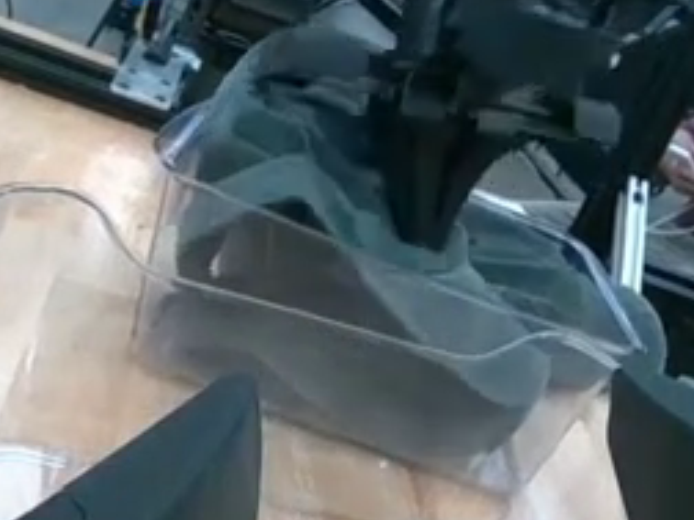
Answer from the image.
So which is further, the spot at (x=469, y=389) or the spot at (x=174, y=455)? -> The spot at (x=469, y=389)
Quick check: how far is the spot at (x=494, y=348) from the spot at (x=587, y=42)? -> Approx. 13.5 centimeters
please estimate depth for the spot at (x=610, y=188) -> Approx. 79.2 centimeters
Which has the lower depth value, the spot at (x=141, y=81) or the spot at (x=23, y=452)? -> The spot at (x=23, y=452)
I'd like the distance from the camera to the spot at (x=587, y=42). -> Approx. 37.4 centimeters
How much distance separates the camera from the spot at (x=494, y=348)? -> Approx. 38.1 centimeters
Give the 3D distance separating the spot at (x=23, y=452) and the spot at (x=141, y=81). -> Approx. 48.4 centimeters
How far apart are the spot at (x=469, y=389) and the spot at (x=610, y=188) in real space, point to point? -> Approx. 45.2 centimeters
